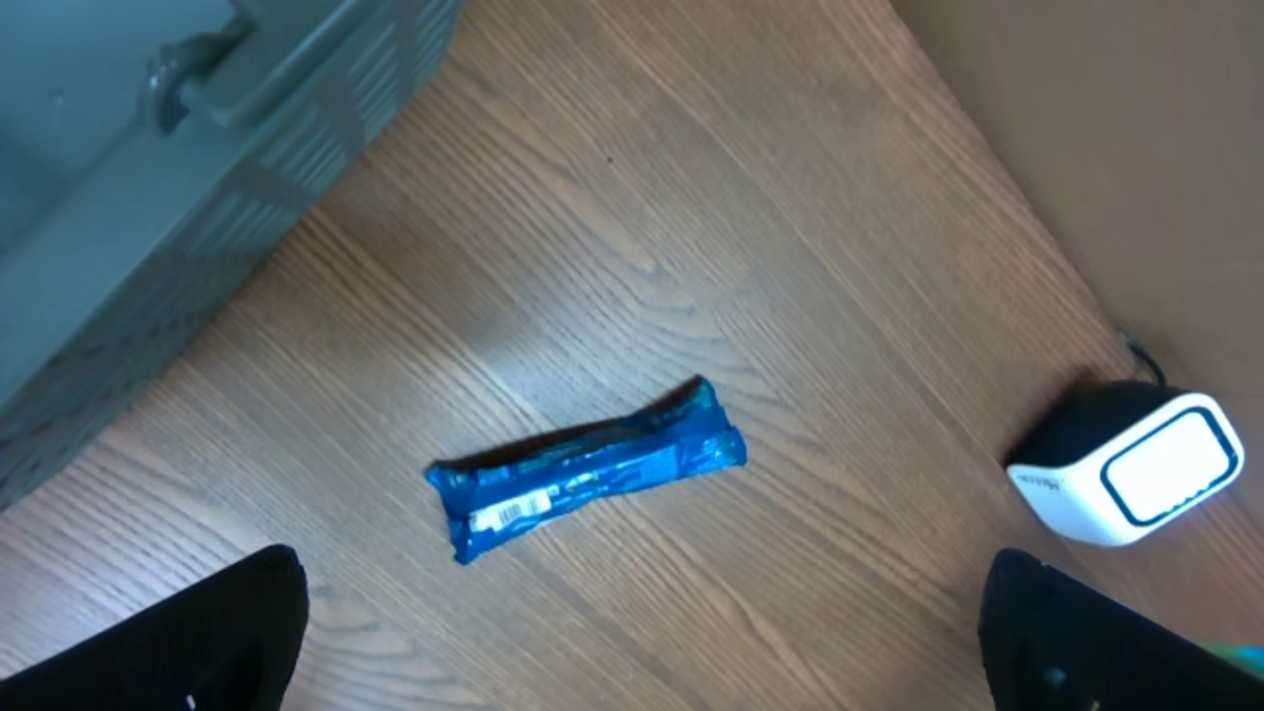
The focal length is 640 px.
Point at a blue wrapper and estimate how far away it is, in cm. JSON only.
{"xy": [520, 484], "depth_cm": 37.7}
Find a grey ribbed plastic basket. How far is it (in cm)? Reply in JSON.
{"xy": [143, 245], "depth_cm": 16.2}
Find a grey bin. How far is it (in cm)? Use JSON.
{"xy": [121, 208], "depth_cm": 15.8}
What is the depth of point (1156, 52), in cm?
36.2
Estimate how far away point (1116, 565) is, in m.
0.566
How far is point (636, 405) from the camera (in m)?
0.427
